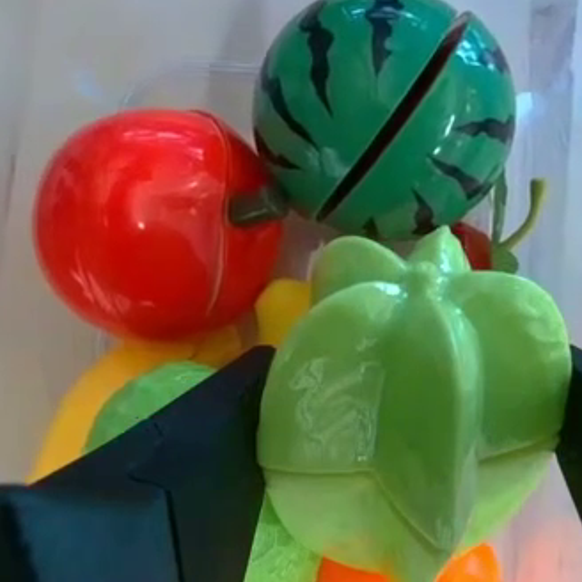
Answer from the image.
Is the pixel column number of the red fruit near [139, 219] lower than that of the image's centre column? -> yes
Imagine walking toward the camera from a point far beyond both objects along its line of sight. Which would you reach first, the green pepper near [416, 401] or the red fruit near [139, 219]? -> the red fruit
Gust hitting the red fruit near [139, 219] on its outward-facing side: would it move right or left in the photo? -> right
